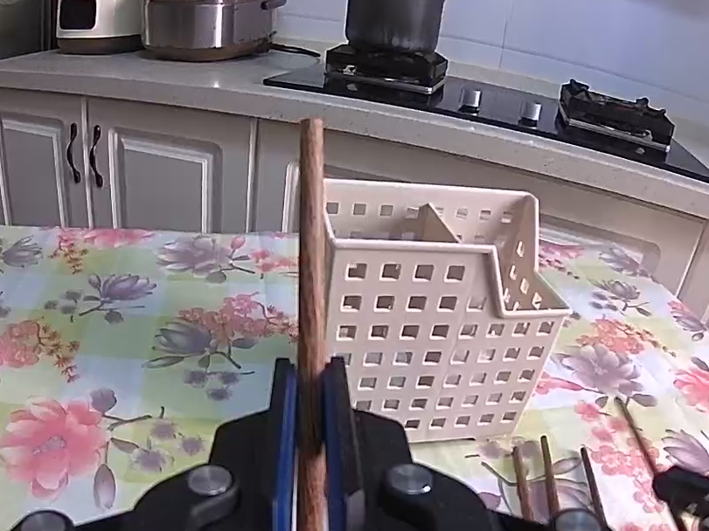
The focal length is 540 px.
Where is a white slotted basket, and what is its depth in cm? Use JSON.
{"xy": [446, 317], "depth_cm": 27.5}
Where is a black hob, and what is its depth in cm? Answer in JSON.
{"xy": [470, 100], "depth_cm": 82.7}
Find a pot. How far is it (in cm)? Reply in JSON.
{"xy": [392, 5], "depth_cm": 92.0}
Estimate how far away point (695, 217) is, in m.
0.669
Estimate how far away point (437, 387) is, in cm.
30.0
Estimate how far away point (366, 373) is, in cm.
28.9
